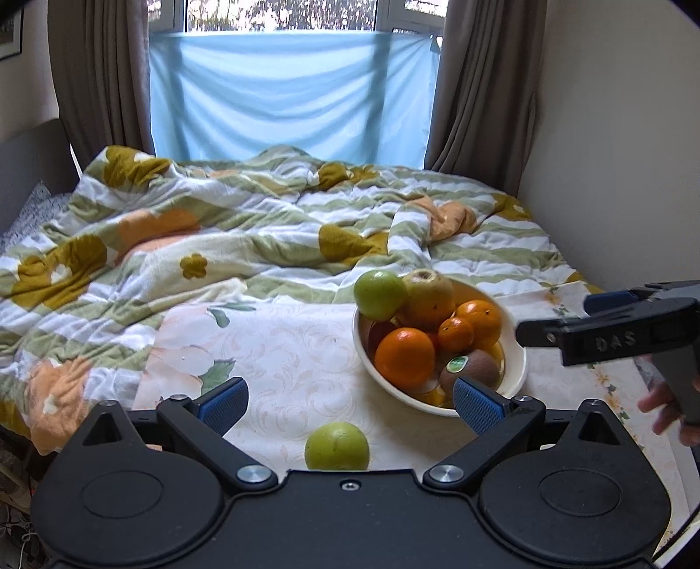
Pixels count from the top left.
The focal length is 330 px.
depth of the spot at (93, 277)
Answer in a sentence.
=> The distance between the lens and the spot at (93, 277) is 65 centimetres.
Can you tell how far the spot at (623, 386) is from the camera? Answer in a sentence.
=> The depth of the spot at (623, 386) is 32 centimetres.
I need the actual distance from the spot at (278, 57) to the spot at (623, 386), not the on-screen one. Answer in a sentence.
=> The direct distance between the spot at (278, 57) and the spot at (623, 386) works out to 152 centimetres.
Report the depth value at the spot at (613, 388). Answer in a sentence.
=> The distance from the camera to the spot at (613, 388) is 32 centimetres.
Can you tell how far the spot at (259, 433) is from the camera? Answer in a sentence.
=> From where the picture was taken, the spot at (259, 433) is about 27 centimetres away.
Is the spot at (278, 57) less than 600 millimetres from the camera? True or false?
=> False
